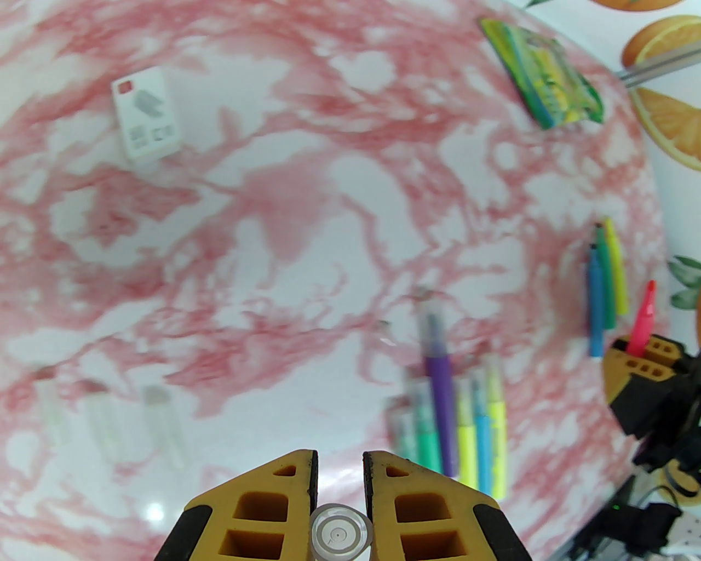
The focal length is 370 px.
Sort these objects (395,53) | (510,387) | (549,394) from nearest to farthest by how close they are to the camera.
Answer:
(395,53)
(510,387)
(549,394)

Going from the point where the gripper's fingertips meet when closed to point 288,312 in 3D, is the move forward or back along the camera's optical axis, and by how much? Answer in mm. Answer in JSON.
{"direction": "forward", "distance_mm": 110}

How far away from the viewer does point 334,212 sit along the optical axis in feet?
0.706

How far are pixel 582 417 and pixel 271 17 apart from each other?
466mm

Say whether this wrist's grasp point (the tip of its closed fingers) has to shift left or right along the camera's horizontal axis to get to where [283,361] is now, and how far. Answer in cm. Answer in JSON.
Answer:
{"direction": "left", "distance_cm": 2.5}

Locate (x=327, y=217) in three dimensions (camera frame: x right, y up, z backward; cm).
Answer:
(-0.7, 3.8, -21.4)

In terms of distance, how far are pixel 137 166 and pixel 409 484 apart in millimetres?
195

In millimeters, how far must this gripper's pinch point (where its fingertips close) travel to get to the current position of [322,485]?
136

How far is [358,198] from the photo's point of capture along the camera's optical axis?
0.727ft

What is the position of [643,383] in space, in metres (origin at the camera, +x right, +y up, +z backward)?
(0.202, -0.067, -0.172)

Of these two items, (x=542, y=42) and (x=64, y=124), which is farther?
(x=542, y=42)

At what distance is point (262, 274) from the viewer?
0.649 feet

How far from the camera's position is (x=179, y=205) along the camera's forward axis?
0.182 metres

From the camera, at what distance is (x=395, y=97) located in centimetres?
23.7

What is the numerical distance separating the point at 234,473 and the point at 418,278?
0.164 metres

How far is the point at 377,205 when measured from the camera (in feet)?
0.741

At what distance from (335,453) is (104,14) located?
0.336 m

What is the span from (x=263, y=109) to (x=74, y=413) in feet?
0.681

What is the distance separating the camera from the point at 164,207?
0.179m

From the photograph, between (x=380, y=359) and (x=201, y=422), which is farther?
(x=380, y=359)

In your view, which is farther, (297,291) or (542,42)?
(542,42)

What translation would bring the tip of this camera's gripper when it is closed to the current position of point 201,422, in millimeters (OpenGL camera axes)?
(-70, -30, -88)

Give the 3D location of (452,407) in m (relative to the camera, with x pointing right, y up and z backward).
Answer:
(0.073, -0.082, -0.226)

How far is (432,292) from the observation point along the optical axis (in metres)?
0.238

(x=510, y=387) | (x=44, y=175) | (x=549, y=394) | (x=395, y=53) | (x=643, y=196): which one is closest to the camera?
(x=44, y=175)

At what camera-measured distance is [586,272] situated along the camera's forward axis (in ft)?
1.037

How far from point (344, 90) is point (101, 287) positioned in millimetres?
191
